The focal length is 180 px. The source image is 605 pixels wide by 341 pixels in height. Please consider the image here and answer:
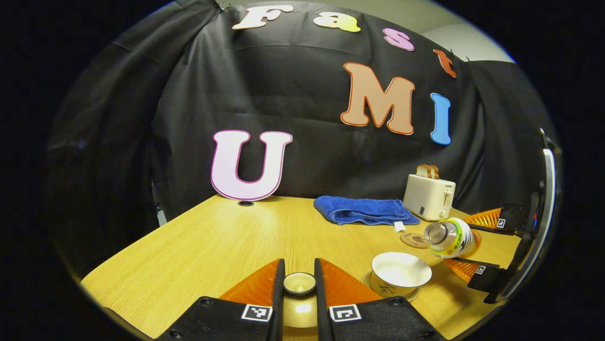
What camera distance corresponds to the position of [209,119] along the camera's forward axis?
0.589 m

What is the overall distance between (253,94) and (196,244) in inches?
23.57

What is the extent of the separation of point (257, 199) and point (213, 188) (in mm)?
193

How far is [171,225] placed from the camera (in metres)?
0.302

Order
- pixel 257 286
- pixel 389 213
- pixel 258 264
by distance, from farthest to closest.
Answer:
1. pixel 389 213
2. pixel 258 264
3. pixel 257 286

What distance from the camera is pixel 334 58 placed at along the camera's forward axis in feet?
1.856

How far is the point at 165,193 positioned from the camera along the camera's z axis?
0.526 meters

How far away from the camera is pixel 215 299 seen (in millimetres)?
61

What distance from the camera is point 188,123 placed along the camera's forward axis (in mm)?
534

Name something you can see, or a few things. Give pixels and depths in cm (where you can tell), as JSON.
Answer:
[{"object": "wooden tabletop", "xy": [213, 246], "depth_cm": 26.4}, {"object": "teacup lid", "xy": [299, 283]}]

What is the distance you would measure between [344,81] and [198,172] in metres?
0.685

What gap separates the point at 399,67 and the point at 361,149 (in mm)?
511

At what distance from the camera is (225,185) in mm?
591

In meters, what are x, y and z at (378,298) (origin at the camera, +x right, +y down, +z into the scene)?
(0.047, 0.087, 0.072)

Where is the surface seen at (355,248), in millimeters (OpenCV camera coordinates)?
(109, 179, 314)

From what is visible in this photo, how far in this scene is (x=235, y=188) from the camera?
0.597 m

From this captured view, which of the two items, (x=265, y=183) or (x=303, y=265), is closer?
(x=303, y=265)

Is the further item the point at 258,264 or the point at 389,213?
the point at 389,213
